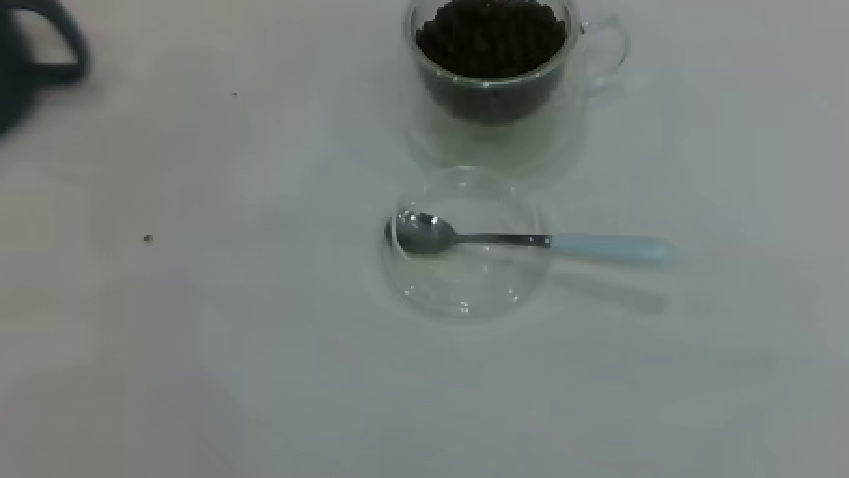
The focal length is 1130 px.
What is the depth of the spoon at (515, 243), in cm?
56.3
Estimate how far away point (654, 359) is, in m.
0.530
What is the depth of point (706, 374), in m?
0.526
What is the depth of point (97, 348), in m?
0.536
